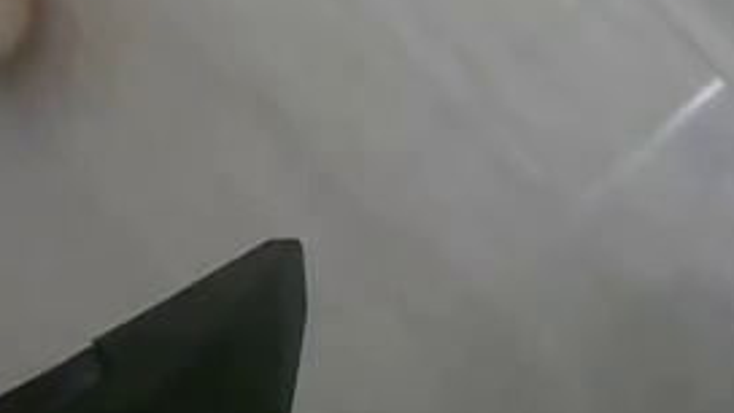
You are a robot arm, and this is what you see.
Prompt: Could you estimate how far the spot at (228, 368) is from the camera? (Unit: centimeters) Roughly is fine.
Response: 8

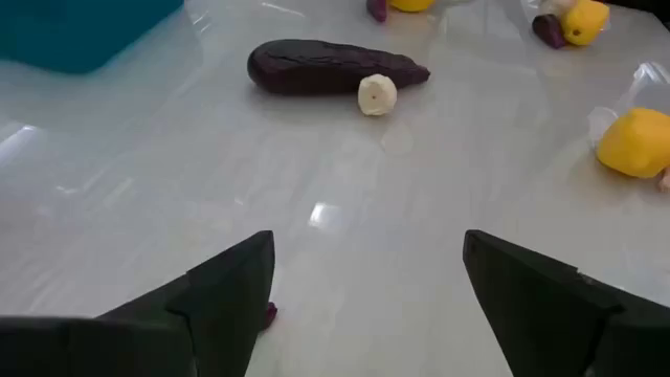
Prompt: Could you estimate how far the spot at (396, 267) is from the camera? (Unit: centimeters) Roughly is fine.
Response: 20

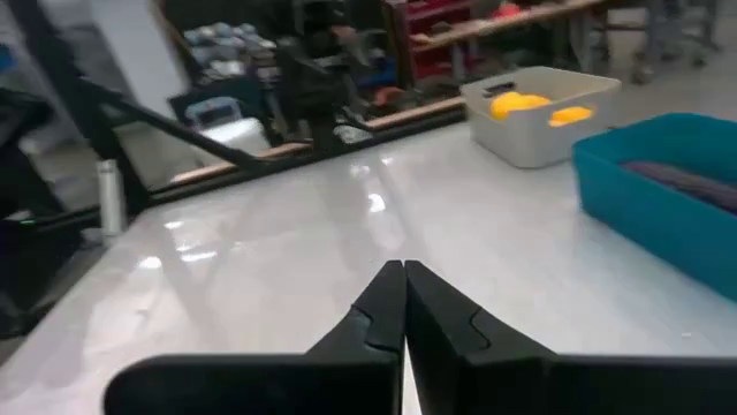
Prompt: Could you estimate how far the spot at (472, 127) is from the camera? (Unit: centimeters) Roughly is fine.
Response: 60

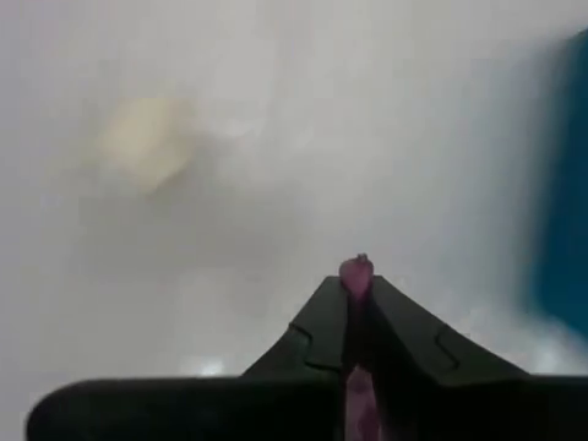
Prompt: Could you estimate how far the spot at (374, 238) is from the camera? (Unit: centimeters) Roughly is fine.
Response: 19

